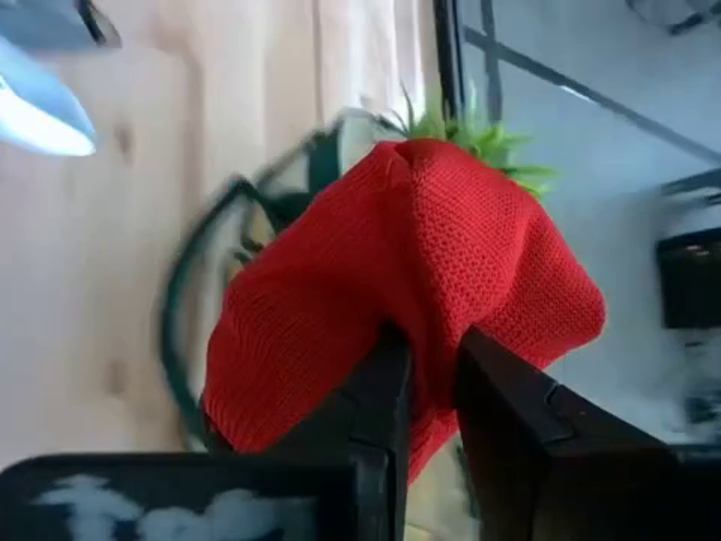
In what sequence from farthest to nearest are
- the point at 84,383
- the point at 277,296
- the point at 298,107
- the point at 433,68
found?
the point at 433,68 > the point at 298,107 > the point at 84,383 > the point at 277,296

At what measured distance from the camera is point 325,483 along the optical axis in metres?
0.035

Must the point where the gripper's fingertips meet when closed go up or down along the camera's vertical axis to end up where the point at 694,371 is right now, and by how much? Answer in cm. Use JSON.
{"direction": "down", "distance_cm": 51.0}

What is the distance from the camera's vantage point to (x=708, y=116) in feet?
9.993

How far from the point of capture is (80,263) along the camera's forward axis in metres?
0.286

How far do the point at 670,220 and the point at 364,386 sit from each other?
118.50 inches

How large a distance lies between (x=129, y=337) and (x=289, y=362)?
0.214m

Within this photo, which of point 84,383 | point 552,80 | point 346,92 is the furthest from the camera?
point 552,80

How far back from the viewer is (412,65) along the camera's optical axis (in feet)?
1.502

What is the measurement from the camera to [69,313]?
0.280 metres

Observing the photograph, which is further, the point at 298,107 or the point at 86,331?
the point at 298,107

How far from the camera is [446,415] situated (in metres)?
0.101

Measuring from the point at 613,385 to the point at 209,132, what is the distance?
2121 millimetres

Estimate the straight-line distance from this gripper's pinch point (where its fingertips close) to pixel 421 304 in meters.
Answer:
0.017

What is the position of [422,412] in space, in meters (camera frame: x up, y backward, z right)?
(-0.029, -0.098, 0.013)

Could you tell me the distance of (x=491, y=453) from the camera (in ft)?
0.268

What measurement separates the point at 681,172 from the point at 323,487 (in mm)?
3315

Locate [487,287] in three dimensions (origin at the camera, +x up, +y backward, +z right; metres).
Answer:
(-0.004, -0.101, 0.027)

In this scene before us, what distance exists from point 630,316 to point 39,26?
2386 mm

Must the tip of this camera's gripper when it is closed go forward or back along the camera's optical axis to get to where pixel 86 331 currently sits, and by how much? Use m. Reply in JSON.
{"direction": "forward", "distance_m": 0.175}

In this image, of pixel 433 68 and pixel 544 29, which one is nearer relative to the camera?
pixel 433 68

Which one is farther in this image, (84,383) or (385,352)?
(84,383)

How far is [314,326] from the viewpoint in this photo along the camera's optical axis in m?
0.113

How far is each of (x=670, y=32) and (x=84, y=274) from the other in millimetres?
3697

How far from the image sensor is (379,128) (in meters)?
0.243

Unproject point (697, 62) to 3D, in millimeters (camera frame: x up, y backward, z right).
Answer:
(1395, -3092, 2262)

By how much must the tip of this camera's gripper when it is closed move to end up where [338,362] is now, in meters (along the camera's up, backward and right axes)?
(-0.003, -0.002, -0.023)
